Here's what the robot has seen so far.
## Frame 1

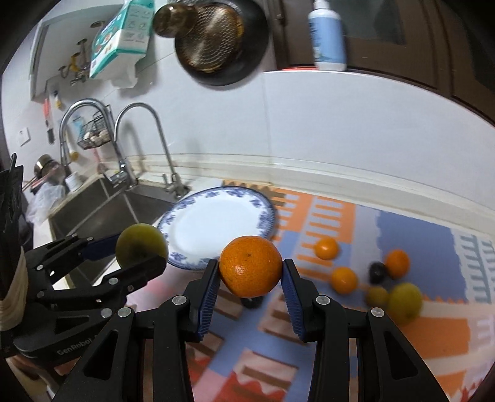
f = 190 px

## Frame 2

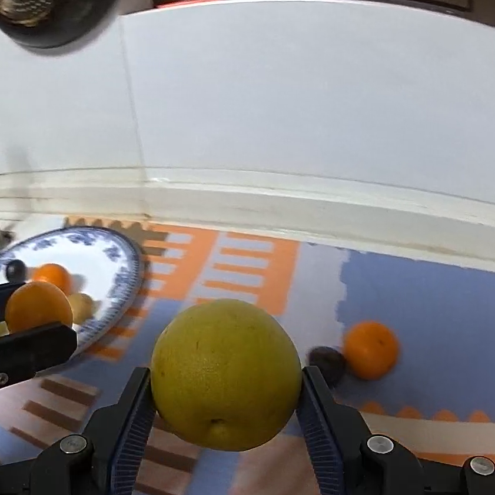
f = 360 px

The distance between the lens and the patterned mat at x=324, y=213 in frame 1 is 325 millimeters.
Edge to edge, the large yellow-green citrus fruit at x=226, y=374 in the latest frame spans 45 millimeters.
